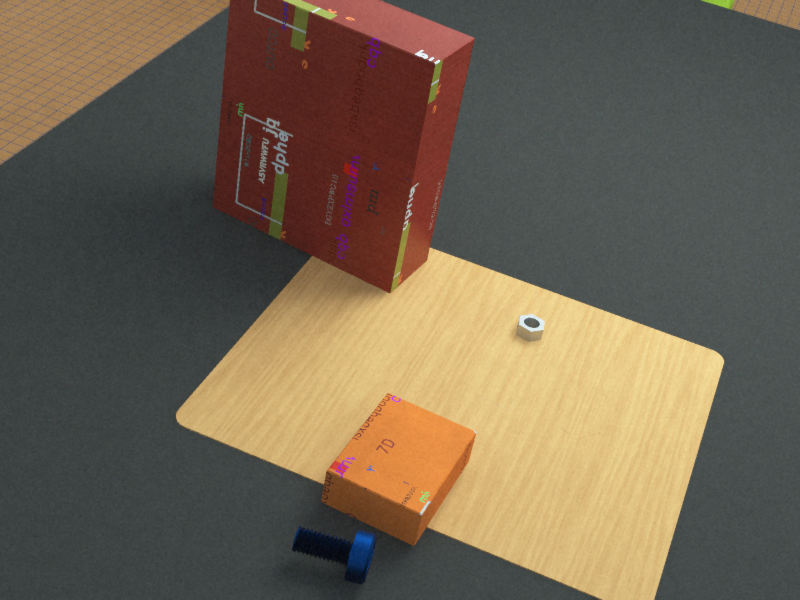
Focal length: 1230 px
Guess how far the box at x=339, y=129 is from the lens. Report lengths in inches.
35.7 in
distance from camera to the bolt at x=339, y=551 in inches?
28.3 in
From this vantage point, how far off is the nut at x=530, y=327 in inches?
36.8 in
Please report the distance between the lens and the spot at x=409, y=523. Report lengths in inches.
29.4 in
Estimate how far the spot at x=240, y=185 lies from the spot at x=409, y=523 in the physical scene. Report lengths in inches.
13.9 in
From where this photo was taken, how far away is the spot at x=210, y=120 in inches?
44.3 in
